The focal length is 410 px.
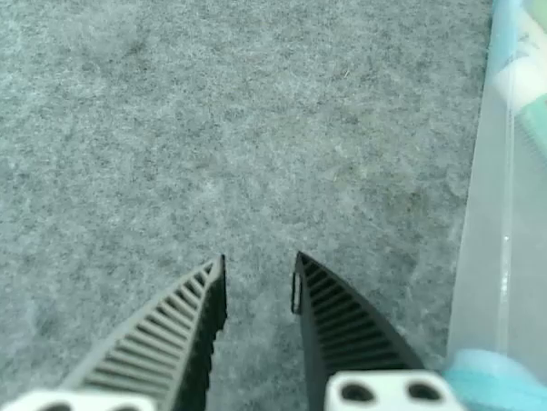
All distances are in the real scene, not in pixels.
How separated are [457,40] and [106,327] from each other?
8.60 inches

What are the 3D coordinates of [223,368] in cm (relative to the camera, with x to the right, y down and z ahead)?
(-1.8, 5.8, 14.7)

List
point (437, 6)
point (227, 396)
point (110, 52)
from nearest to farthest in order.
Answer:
point (227, 396), point (110, 52), point (437, 6)

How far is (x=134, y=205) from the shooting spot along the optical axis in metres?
0.170

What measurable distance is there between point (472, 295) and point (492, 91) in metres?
0.105

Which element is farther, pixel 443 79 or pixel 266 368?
pixel 443 79

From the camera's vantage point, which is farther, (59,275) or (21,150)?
(21,150)

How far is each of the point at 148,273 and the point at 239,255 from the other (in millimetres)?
36

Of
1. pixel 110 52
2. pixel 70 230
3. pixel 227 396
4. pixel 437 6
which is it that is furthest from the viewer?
pixel 437 6

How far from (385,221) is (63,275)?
13.0 centimetres

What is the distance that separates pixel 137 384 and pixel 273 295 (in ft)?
0.275

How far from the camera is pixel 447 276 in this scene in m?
0.164

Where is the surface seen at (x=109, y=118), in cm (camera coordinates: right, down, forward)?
(-7.5, -4.0, 18.8)

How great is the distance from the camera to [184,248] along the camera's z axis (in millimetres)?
164

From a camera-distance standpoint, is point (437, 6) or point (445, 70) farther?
point (437, 6)

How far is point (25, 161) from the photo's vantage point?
0.177 meters

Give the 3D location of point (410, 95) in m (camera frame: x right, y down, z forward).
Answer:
(0.067, -0.054, 0.202)

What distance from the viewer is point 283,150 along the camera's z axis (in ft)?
0.607

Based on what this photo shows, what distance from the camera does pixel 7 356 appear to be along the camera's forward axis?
0.145m

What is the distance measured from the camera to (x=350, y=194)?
0.177 m

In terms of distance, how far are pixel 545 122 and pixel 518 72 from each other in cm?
2.9

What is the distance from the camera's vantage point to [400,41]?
0.218 m

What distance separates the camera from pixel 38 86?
0.633 feet
